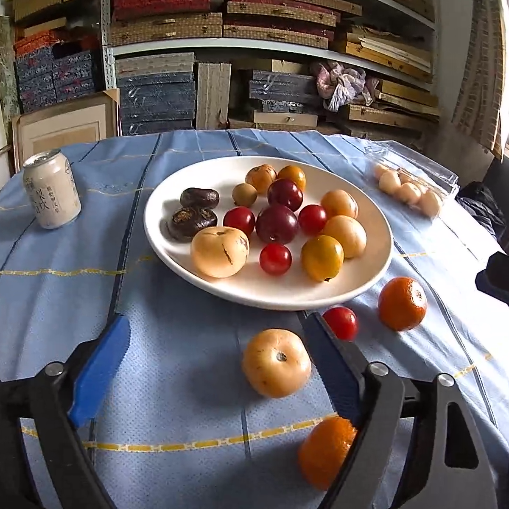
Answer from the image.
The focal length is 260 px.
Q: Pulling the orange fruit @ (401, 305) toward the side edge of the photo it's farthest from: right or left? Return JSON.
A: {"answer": "left"}
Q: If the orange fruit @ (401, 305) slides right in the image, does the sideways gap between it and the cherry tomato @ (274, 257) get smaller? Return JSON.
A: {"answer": "no"}
